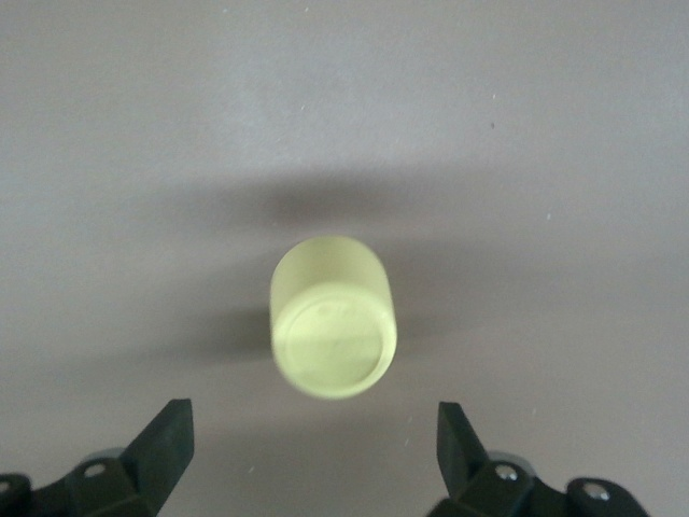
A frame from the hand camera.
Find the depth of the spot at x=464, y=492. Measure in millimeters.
Estimated at 98 millimeters.

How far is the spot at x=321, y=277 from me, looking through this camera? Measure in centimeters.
The spot at x=321, y=277 sits about 19.8 centimeters away.

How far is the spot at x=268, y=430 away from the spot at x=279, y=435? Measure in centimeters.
Estimated: 0.9 centimeters.

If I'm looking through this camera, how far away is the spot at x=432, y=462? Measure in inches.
It's 11.9 inches away.

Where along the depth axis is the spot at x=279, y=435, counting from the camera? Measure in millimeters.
About 290 millimeters.

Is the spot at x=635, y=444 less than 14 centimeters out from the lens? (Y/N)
N

